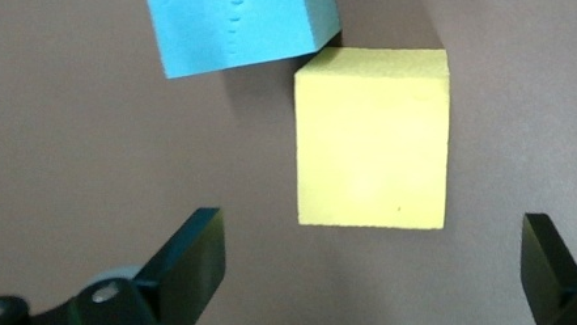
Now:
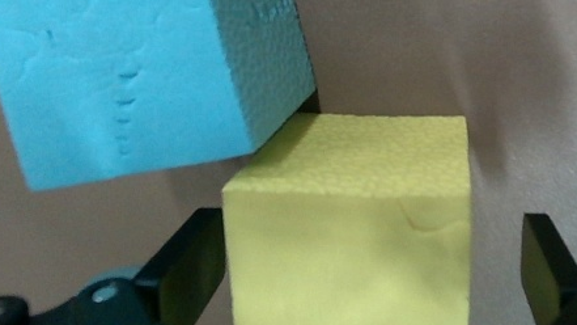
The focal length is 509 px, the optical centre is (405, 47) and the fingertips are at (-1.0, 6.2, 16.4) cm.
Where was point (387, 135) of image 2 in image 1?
[393, 57]
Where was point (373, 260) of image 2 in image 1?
[390, 119]
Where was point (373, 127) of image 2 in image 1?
[382, 53]
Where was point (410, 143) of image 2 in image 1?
[408, 59]
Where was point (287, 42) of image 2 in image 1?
out of view
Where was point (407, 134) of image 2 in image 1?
[406, 56]
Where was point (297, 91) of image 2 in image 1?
[333, 25]
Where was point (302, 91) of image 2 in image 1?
[335, 26]
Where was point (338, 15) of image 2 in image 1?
out of view
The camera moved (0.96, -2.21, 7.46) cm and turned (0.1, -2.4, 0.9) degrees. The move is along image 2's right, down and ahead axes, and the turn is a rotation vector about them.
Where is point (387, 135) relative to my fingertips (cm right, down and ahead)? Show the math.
In image 1: (393, 57)
Lens distortion: small
Corrected for the turn = (393, 57) rotated by (-0.1, 2.4, -0.9) degrees = (414, 58)
Parallax in y = 58 − 135 = -77 px
Pixels from centre = 58 − 47 = 11 px
Depth = (focal length × move down − pixels from centre × move ahead) ÷ parallax = (509 × (-2.21) − 11 × 7.46) ÷ (-77) = (-1124.89 − 82.06) ÷ (-77) = -1206.95 ÷ (-77) = 15.7 cm
Right of the camera = (x − centre x) × depth ÷ focal length = (387 − 405) × 15.7 ÷ 509 = -0.6 cm
Down from the camera = (y − centre y) × depth ÷ focal length = (135 − 47) × 15.7 ÷ 509 = 2.7 cm
Offset = (right, down, depth) − fingertips = (-0.6, 2.7, 15.7) − (-1.0, 6.2, 16.4) = (0.4, -3.5, -0.7) cm
Between the fingers? no
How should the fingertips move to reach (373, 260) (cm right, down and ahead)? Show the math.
In image 1: (390, 119)
Lens distortion: small
Corrected for the turn = (390, 119) rotated by (-0.1, 2.4, -0.9) degrees = (412, 120)
Parallax in y = 120 − 260 = -140 px
Pixels from centre = 120 − 47 = 73 px
Depth = (focal length × move down − pixels from centre × move ahead) ÷ parallax = (509 × (-2.21) − 73 × 7.46) ÷ (-140) = (-1124.89 − 544.58) ÷ (-140) = -1669.47 ÷ (-140) = 11.9 cm
Right of the camera = (x − centre x) × depth ÷ focal length = (373 − 405) × 11.9 ÷ 509 = -0.7 cm
Down from the camera = (y − centre y) × depth ÷ focal length = (260 − 47) × 11.9 ÷ 509 = 5.0 cm
Offset = (right, down, depth) − fingertips = (-0.7, 5.0, 11.9) − (-1.0, 6.2, 16.4) = (0.3, -1.2, -4.5) cm
Between the fingers? maybe
